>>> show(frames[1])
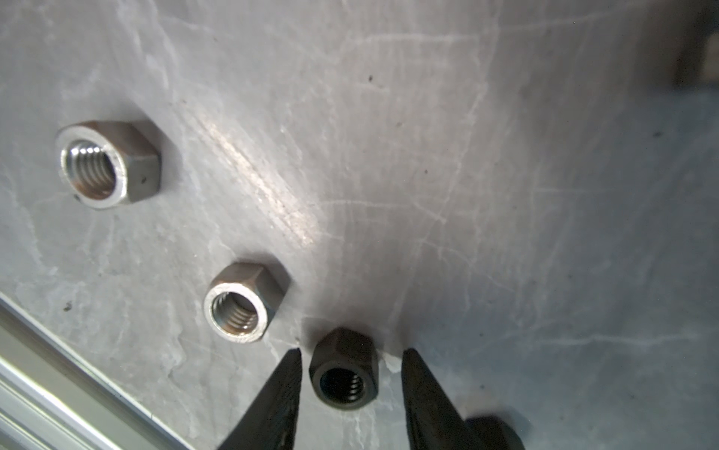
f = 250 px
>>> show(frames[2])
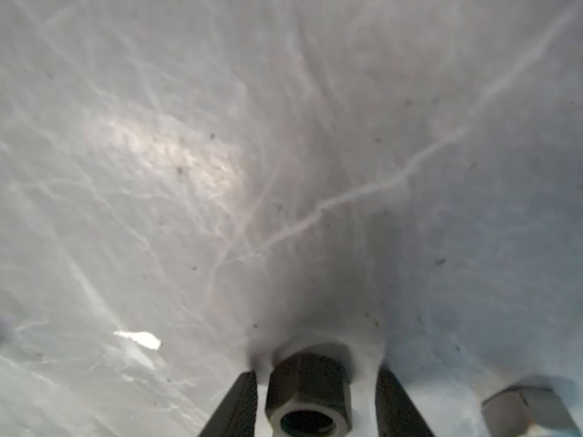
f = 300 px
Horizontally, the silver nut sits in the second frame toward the right.
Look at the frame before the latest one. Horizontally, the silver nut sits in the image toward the left.
